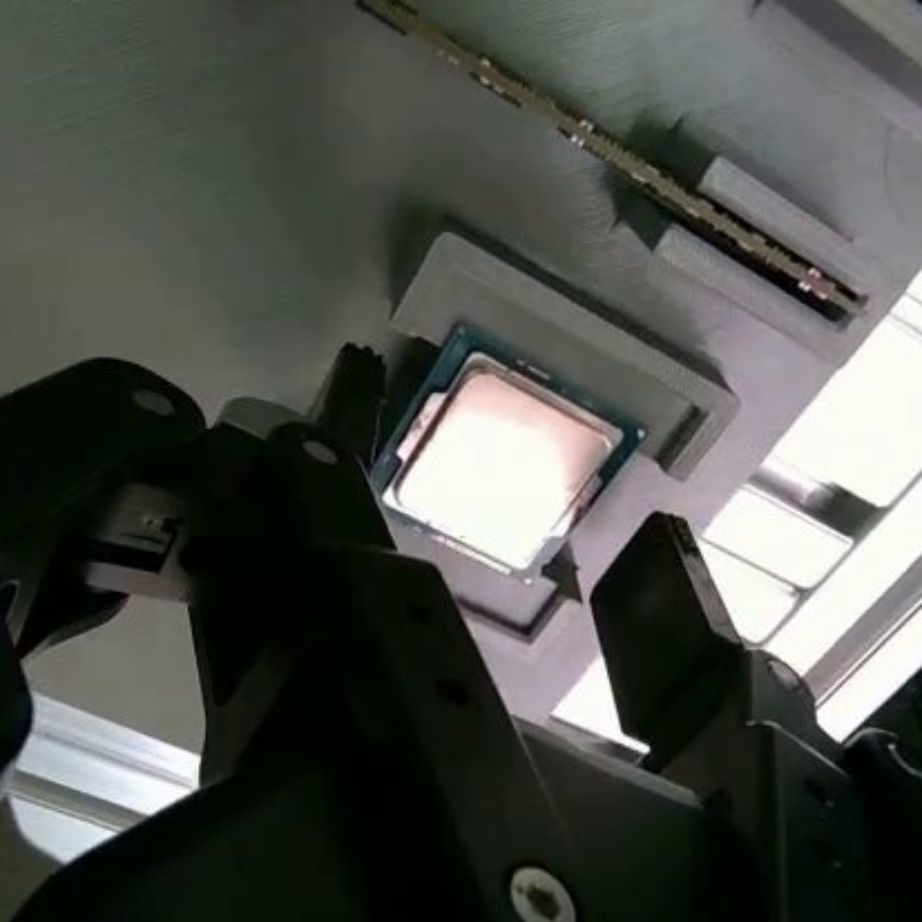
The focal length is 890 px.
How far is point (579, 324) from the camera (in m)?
0.140
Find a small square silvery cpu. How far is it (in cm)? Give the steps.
Position in the image: (498, 456)
Edges: (410, 407), (583, 511)
Size in the image = √((583 - 410)² + (511 - 407)²) = 202 px
Actual size ≈ 3.6 cm
Distance from the camera = focal length · actual size / size in the image = 890 · 3.6 / 202 = 15.9 cm
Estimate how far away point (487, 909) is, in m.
0.061
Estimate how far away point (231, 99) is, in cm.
13.3
